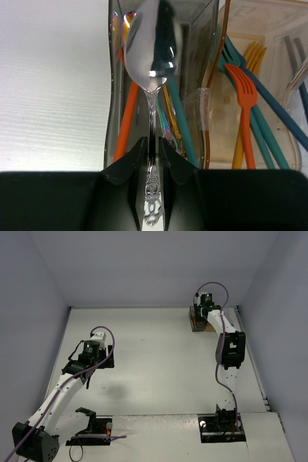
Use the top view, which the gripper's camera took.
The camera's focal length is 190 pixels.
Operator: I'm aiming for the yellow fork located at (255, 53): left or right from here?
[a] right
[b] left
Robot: a
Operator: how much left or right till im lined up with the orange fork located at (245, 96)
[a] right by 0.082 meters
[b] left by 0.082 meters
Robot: a
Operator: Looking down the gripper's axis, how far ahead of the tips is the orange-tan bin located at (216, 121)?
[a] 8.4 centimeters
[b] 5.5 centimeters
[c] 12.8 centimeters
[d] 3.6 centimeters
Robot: b
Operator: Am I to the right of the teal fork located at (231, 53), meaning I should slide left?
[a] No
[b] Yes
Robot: a
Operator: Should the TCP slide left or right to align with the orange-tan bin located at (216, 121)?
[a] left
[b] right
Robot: b
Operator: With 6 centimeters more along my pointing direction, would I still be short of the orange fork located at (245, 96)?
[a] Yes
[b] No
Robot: b
